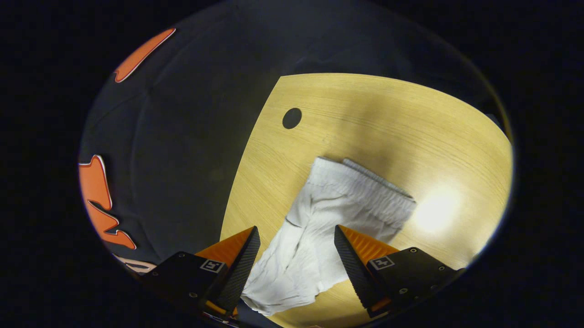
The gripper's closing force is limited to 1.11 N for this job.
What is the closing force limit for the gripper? 1.11 N
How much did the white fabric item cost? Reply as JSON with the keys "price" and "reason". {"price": null, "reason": "The photo can't show what the item cost."}
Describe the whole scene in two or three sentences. A wide, rounded view looks down on a light wood-coloured tabletop with a crumpled white fabric item lying on it. Two black and orange gripper fingers reach in from the bottom edge. The surroundings are dark, with some orange shapes on the left.
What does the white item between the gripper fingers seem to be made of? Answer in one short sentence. It seems to be made of soft fabric.
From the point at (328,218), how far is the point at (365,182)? 8.0 centimeters
